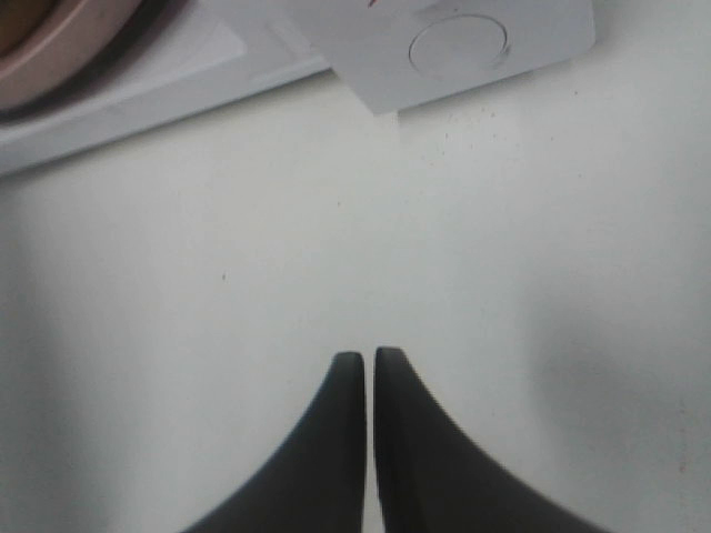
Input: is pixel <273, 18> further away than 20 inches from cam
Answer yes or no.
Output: no
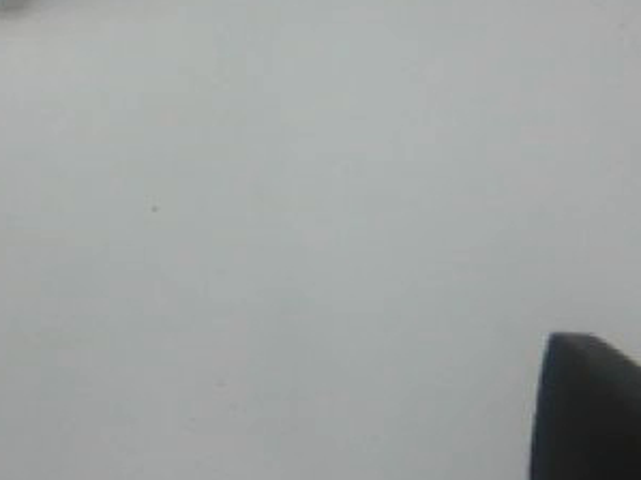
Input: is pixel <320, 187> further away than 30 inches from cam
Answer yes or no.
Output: no
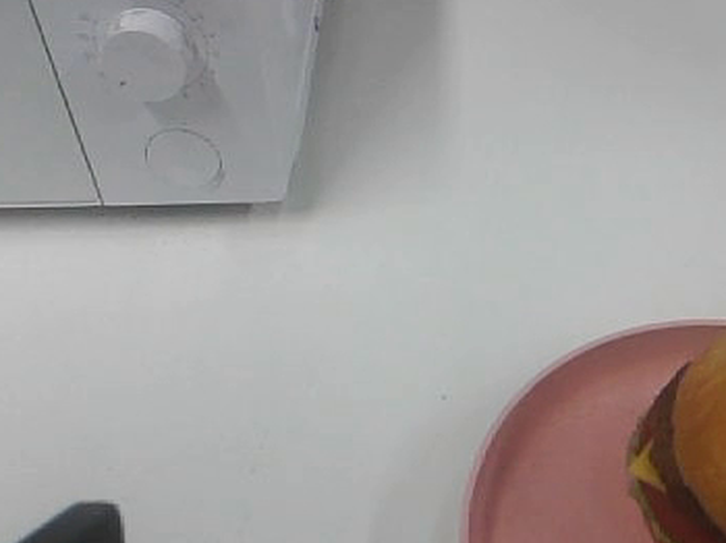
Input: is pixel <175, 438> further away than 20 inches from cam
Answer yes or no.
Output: no
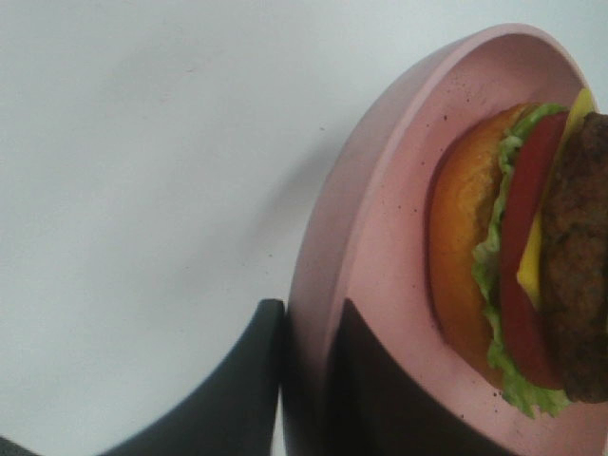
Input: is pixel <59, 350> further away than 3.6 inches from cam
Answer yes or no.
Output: yes
